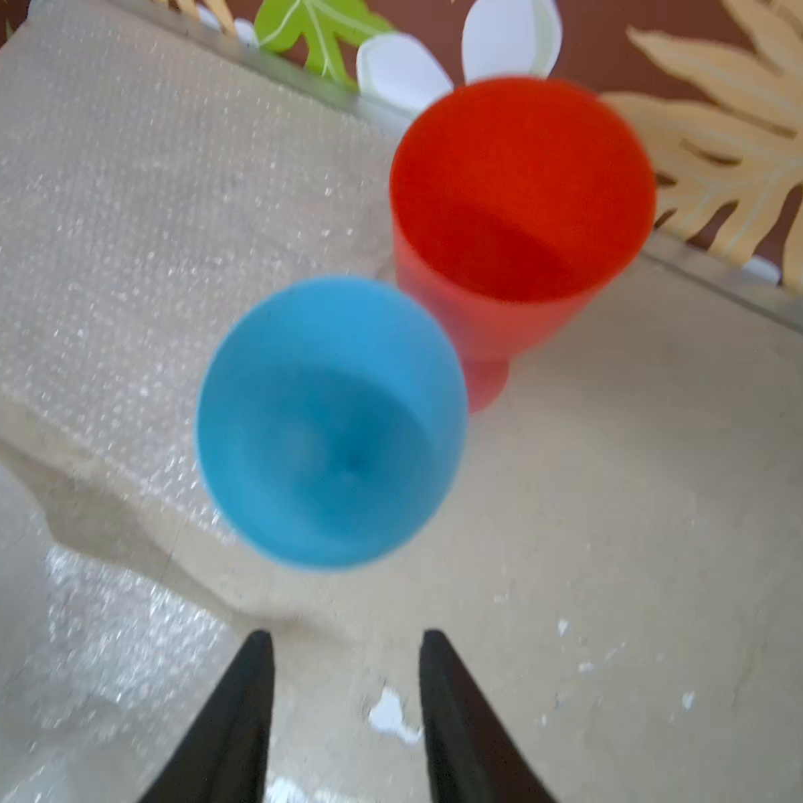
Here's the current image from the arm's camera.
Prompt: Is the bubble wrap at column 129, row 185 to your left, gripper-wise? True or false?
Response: true

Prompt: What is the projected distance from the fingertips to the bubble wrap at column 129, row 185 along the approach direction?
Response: 33.4 centimetres

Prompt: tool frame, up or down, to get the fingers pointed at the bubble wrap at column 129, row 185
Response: up

